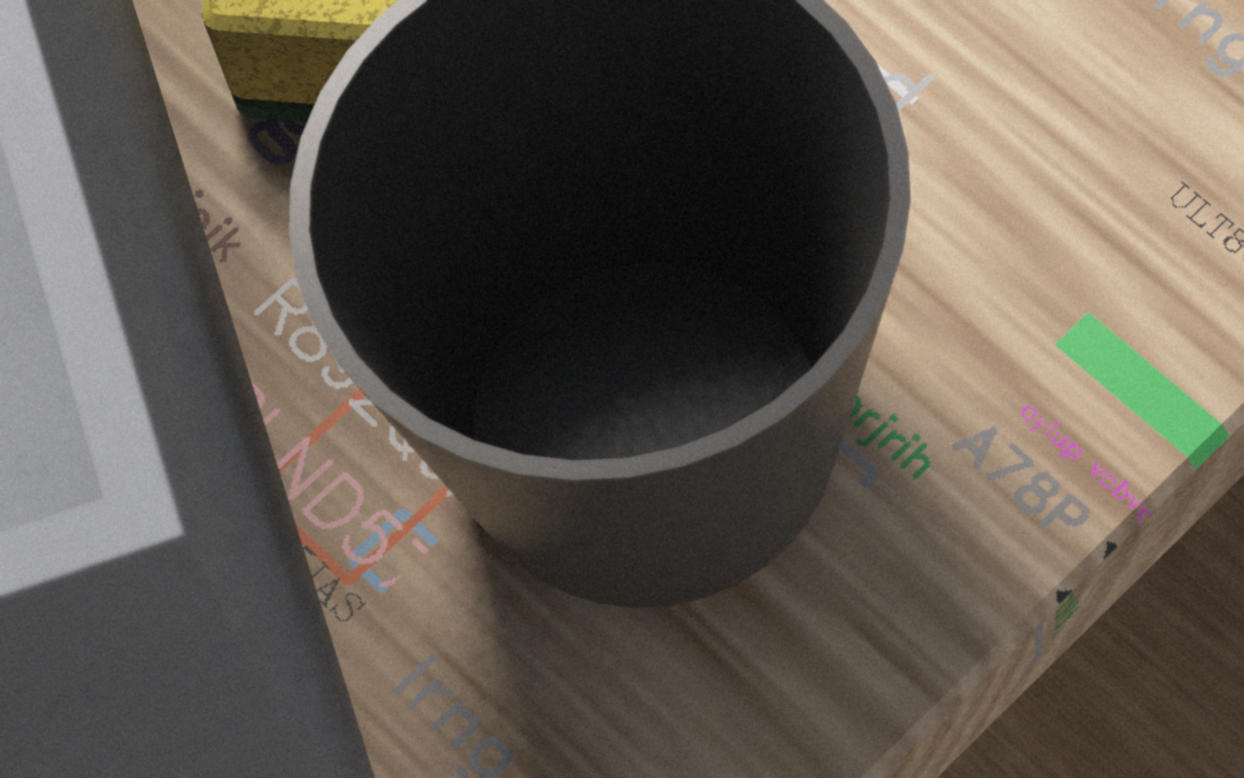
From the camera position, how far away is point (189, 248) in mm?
568

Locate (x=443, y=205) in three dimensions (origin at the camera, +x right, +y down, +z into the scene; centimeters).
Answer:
(-2.9, -2.9, 58.6)

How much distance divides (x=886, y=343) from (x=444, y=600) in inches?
3.39

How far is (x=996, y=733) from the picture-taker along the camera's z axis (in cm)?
144.5

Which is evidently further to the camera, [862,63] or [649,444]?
[649,444]

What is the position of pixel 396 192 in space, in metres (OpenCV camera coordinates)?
(-0.035, -0.031, 0.572)

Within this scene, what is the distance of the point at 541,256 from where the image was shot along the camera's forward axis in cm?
61.4

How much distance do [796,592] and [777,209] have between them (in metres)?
0.063

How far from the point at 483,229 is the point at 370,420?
0.141ft

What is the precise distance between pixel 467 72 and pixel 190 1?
4.12 inches

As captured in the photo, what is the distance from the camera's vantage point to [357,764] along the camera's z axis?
553mm

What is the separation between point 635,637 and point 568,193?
7.4cm

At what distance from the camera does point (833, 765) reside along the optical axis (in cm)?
58.7

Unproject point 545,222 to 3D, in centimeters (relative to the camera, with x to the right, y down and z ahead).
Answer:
(-1.3, -2.8, 60.8)

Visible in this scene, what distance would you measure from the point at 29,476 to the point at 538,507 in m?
0.119

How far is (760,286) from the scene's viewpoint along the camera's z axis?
615 mm

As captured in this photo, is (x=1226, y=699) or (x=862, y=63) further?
(x=1226, y=699)

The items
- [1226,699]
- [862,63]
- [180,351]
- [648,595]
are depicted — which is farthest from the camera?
[1226,699]

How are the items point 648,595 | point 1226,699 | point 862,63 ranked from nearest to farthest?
point 862,63 → point 648,595 → point 1226,699

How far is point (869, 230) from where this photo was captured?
55.3 centimetres

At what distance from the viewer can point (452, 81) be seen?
569 millimetres

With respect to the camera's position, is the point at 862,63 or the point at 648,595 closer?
the point at 862,63

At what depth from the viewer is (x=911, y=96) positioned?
0.636m
